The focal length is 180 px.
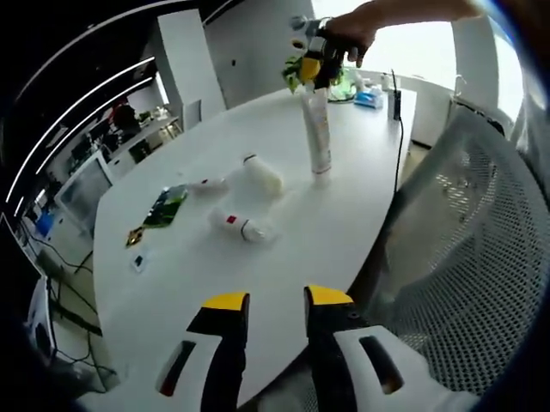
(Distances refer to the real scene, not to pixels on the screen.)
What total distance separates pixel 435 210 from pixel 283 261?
23.0 cm

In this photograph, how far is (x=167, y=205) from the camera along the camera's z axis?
0.417m

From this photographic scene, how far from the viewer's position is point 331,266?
9.27 inches

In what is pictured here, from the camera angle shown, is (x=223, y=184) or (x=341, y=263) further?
(x=223, y=184)

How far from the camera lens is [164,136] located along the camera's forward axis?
12.126ft

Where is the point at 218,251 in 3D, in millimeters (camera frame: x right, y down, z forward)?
(-101, 78, 290)

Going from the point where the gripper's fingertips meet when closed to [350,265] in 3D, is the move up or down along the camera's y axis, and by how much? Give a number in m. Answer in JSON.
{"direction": "down", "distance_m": 0.032}

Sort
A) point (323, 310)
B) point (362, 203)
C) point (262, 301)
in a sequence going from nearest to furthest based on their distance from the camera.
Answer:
point (323, 310) < point (262, 301) < point (362, 203)

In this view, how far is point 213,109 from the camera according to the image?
260.1cm

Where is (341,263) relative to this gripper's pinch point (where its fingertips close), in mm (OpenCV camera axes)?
(91, 29, 111)

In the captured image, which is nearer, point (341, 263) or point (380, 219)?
point (341, 263)

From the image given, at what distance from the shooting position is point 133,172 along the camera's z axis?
0.737 meters

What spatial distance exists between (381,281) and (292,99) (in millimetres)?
1129

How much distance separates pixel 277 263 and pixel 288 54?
2862mm

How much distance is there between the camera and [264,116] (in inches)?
31.76

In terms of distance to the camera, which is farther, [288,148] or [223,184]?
[288,148]

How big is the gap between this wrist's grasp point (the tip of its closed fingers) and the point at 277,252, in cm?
14.6

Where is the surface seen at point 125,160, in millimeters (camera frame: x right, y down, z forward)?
(-1885, -556, 1611)

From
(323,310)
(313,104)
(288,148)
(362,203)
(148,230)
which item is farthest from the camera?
(288,148)

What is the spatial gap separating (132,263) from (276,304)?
0.337 meters

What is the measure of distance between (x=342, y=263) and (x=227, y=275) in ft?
0.557

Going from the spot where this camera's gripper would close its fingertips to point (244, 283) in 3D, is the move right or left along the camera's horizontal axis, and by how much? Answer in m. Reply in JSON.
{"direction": "left", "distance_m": 0.046}

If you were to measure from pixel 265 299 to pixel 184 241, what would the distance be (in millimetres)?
203

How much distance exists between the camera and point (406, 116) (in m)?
0.590

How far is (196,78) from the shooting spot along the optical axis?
2083mm

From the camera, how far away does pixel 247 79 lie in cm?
261.4

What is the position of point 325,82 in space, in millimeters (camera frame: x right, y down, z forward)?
(78, -205, 246)
